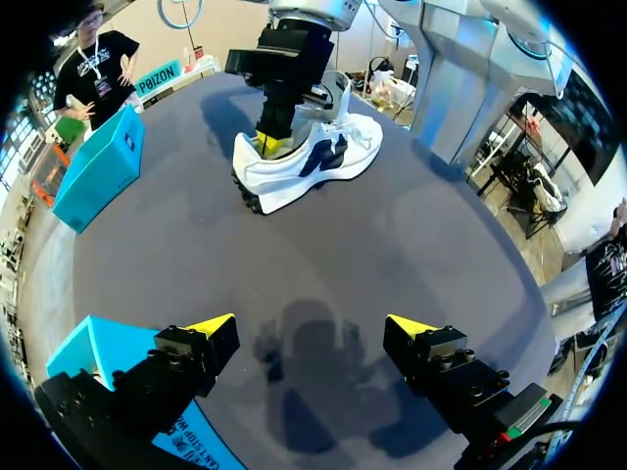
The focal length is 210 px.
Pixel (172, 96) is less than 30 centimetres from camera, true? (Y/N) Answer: N
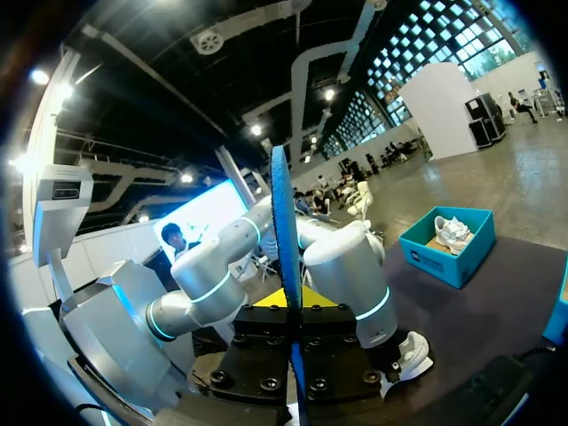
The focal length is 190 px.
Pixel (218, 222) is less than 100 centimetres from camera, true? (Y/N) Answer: N
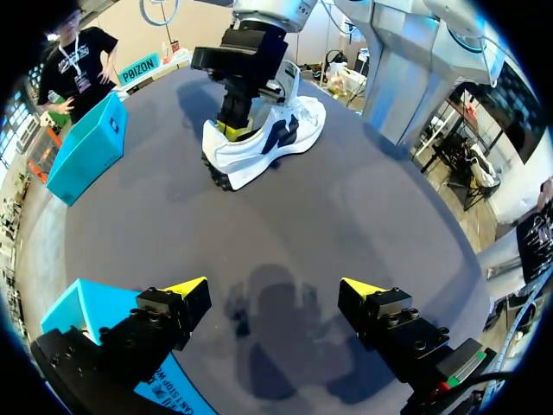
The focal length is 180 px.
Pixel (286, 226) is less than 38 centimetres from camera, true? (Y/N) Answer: Y
